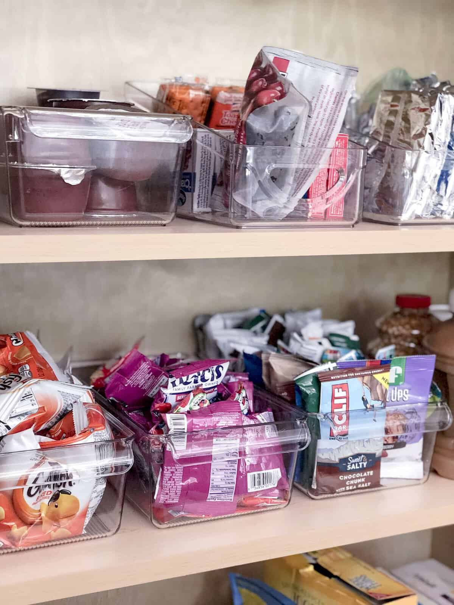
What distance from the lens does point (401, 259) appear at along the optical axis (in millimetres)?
1401

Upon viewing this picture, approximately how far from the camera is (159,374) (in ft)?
3.24

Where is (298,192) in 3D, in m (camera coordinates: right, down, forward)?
(0.09, -0.14, 0.89)

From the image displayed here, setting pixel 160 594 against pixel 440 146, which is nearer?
pixel 440 146

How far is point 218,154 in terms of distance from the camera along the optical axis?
0.91 m

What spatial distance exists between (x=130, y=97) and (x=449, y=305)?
632 millimetres

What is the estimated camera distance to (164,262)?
1.22 meters

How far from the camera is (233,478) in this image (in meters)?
0.90

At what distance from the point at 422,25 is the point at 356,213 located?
58cm

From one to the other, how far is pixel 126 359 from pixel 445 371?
1.67 feet

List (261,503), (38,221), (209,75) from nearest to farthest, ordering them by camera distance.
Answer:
(38,221), (261,503), (209,75)

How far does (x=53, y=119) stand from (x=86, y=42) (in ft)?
1.26

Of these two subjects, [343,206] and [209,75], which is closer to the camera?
[343,206]

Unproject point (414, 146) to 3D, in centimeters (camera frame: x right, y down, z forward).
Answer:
(27, -23, 100)

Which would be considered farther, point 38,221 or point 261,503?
point 261,503

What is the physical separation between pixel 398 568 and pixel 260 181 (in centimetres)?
99

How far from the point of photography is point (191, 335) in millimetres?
1261

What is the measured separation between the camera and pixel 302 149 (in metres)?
0.87

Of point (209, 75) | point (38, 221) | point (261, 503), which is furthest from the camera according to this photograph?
point (209, 75)

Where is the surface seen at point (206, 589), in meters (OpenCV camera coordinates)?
(-0.04, 0.55, 1.31)

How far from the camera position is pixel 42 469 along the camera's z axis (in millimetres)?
792

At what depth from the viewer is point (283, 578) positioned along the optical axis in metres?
1.21

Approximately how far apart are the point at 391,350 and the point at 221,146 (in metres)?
0.49
